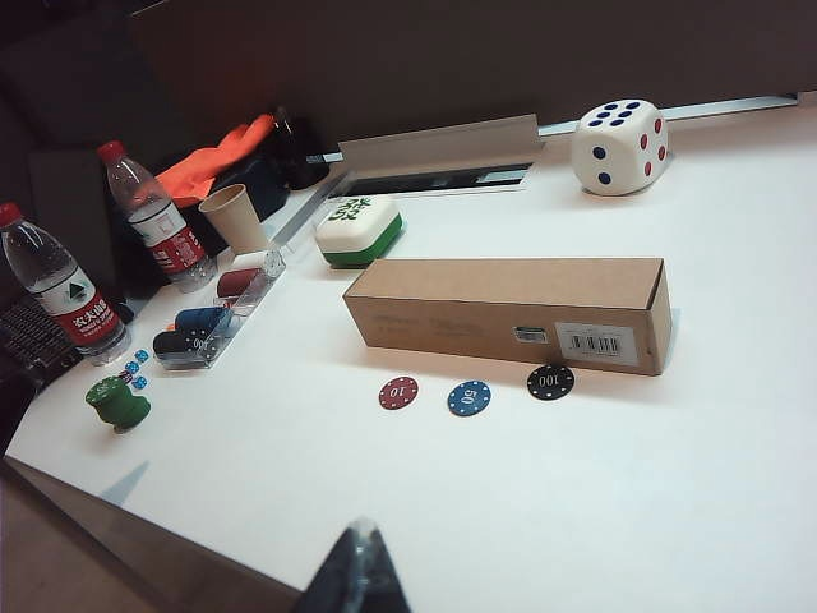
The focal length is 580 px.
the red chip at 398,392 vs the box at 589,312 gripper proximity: the box
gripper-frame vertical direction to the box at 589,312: down
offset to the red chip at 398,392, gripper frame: left: 1 cm, down: 27 cm, forward: 35 cm
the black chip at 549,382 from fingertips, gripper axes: right: 11 cm, down: 23 cm, forward: 32 cm
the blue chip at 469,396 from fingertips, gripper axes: right: 5 cm, down: 25 cm, forward: 32 cm
